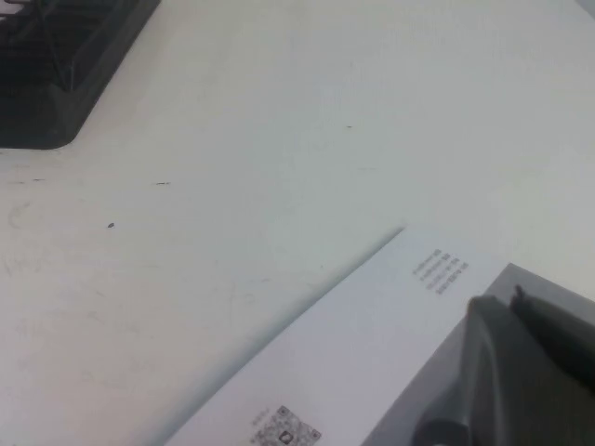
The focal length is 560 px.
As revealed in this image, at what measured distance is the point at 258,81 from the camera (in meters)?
0.48

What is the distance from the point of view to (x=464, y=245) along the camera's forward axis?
0.32 meters

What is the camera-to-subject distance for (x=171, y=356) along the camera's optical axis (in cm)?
26.4

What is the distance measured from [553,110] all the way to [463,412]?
0.30m

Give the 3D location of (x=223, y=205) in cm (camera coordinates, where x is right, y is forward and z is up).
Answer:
(-4.1, 35.0, 1.5)

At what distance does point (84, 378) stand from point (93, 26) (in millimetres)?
335

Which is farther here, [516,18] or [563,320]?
[516,18]

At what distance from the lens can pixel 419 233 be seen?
0.33m

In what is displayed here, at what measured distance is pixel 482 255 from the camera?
312mm

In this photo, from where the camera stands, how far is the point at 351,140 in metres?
0.41

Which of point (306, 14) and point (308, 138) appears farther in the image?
point (306, 14)

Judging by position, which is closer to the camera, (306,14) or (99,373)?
(99,373)

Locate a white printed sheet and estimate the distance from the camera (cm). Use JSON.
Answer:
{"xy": [353, 373], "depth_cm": 24.8}

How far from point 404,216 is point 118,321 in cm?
17.6

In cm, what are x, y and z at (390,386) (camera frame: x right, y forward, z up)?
(4.3, 24.2, -6.8)

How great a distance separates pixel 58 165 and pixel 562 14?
1.744 ft

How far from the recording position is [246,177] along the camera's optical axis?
37.4 centimetres

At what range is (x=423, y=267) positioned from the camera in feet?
0.99
